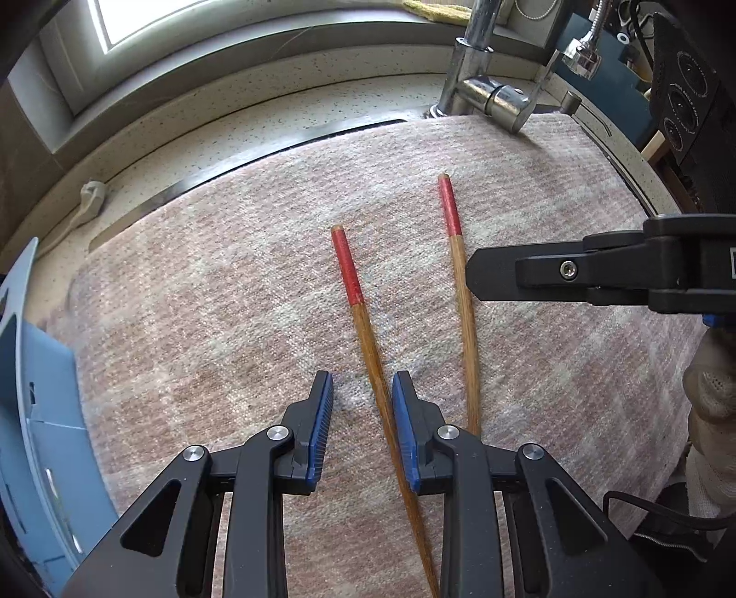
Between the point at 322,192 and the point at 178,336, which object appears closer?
the point at 178,336

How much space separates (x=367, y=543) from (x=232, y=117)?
391mm

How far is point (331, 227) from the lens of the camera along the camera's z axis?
0.507ft

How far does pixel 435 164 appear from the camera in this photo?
173mm

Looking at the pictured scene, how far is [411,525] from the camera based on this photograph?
0.342ft

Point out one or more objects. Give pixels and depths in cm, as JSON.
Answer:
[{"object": "chrome faucet", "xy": [483, 88], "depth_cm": 18.1}, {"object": "pink woven cloth", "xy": [221, 295], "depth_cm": 13.9}]

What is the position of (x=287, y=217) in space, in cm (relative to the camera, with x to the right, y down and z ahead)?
(-4.4, -5.2, 15.7)

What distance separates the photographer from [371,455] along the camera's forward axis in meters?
0.116

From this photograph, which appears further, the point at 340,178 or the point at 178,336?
the point at 340,178

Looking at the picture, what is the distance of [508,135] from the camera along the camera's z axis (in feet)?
0.642

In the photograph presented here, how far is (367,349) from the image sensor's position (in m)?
0.131

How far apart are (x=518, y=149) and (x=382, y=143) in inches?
4.72

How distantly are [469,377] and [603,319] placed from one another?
0.115 metres

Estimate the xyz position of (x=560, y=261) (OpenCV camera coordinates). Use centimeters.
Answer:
(5.6, -1.3, 6.5)

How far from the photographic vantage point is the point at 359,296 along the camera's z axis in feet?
0.455

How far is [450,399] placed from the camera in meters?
0.126

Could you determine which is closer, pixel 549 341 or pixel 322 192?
pixel 549 341

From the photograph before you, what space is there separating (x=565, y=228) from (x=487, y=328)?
0.111m
